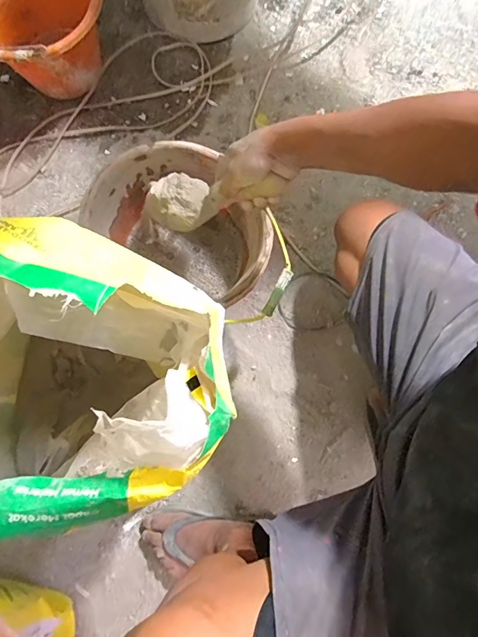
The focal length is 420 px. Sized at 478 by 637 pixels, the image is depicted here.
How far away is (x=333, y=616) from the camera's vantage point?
35.6 cm

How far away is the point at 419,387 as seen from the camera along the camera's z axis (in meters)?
0.513

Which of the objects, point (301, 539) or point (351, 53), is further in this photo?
point (351, 53)

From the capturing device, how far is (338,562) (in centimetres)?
39.8

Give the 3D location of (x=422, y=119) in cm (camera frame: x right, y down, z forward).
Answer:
(15.7, -17.2, 36.2)

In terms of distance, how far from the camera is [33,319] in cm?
33.4

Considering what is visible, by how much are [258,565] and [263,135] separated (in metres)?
0.456

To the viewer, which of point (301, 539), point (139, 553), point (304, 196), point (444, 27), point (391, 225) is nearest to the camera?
point (301, 539)

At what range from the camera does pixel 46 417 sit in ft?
2.068

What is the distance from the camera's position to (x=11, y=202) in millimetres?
831

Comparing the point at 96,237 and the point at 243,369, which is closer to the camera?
the point at 96,237

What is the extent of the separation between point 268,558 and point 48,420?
388mm

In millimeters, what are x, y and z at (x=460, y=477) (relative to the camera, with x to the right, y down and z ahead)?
(148, 106, 285)

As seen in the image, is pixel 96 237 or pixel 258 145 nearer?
pixel 96 237

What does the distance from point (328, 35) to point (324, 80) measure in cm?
11.7

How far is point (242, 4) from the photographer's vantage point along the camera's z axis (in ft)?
2.810

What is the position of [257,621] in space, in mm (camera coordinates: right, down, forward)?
(15, 246, 345)

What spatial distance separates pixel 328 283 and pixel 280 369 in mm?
191

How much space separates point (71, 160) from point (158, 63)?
28.8 cm

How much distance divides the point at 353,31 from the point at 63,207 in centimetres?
75.3

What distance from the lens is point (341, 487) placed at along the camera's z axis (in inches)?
29.72

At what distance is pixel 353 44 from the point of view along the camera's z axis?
93.5 centimetres

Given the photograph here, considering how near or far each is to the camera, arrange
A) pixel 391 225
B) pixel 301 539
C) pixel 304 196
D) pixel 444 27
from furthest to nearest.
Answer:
pixel 444 27 > pixel 304 196 > pixel 391 225 > pixel 301 539
